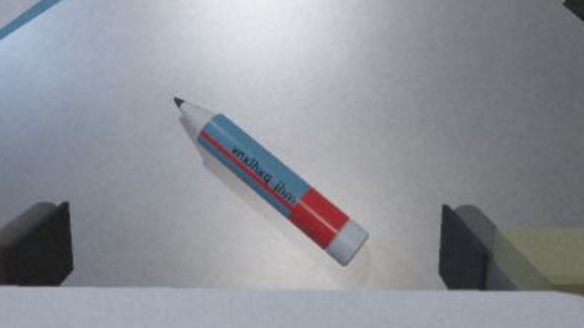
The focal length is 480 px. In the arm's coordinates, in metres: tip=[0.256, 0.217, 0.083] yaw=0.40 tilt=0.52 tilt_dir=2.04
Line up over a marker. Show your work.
Marker: at (275, 183)
Where the gripper would land: (274, 252)
Gap right in the image ≈ 0.001 m
Gap up in the image ≈ 0.027 m
Image right, in the arm's axes = (cos(yaw), sin(yaw)) = (cos(0.40), sin(0.40)) = (0.921, 0.389)
Image up, in the arm's axes = (-sin(yaw), cos(yaw)) = (-0.389, 0.921)
Move = gap right × image right + gap up × image up = 0.001 × (0.921, 0.389) + 0.027 × (-0.389, 0.921) = (-0.010, 0.025) m
Target = tip + move = (0.256, 0.217) + (-0.010, 0.025) = (0.246, 0.242) m
Length of the move = √((-0.010)² + 0.025²) = 0.027 m
Already lined up (within 0.02 m)? 0.027 ≥ 0.02, so no
